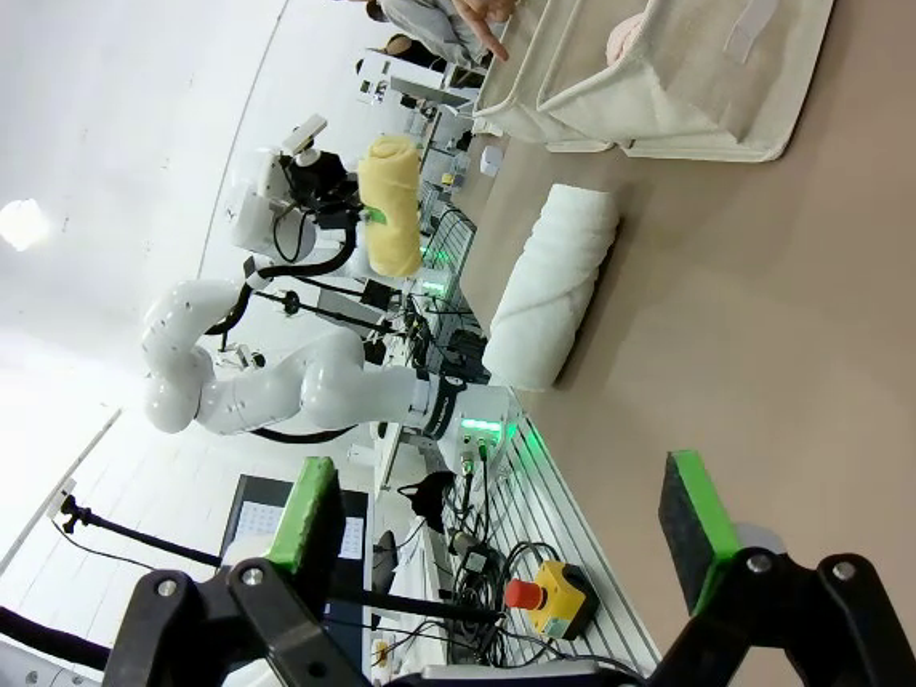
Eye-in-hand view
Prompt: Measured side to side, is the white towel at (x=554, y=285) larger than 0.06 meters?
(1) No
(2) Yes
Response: (2) Yes

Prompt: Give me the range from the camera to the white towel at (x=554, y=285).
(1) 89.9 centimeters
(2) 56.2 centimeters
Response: (2) 56.2 centimeters

